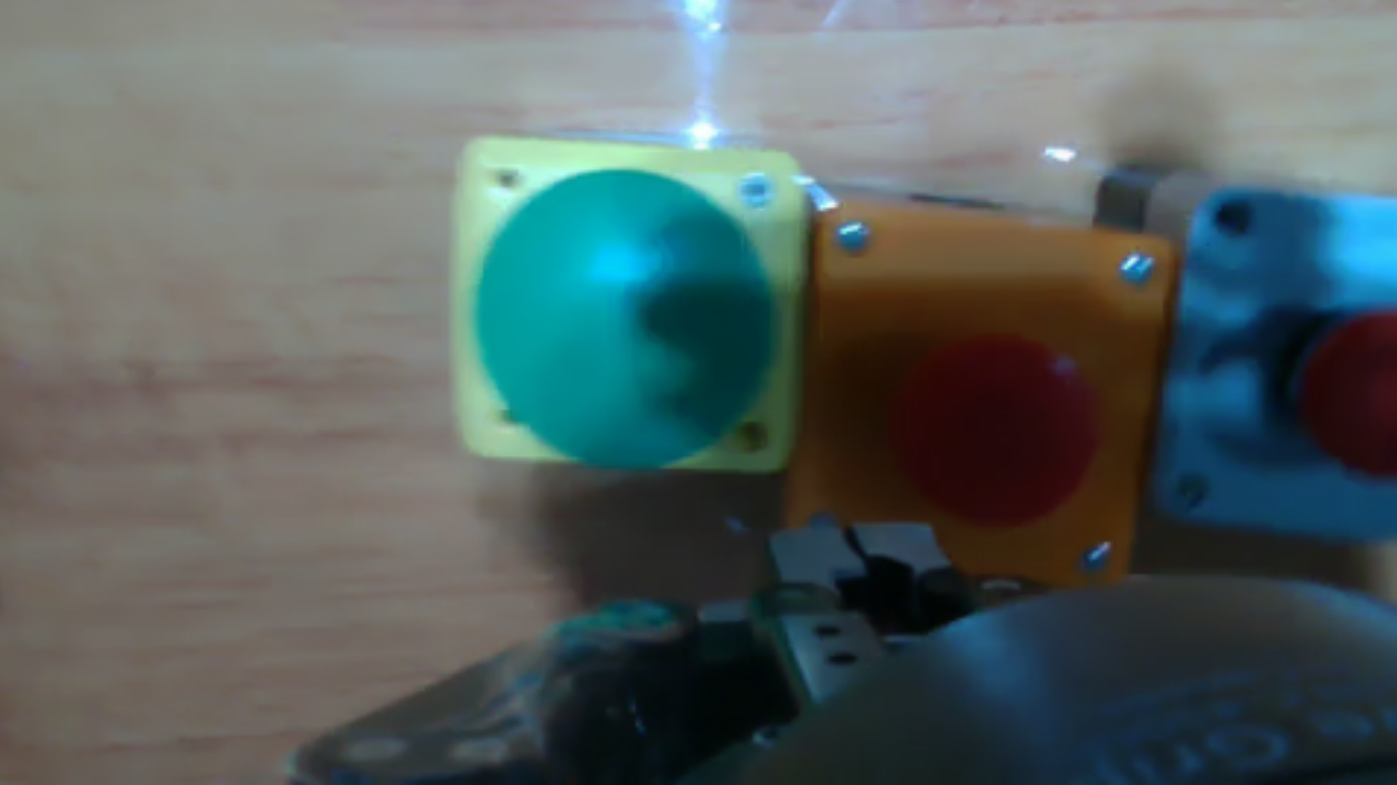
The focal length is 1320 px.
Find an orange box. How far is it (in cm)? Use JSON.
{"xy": [988, 314], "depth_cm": 28.1}
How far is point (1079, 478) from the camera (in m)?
0.264
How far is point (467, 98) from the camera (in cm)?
34.5
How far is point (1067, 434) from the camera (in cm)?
26.2
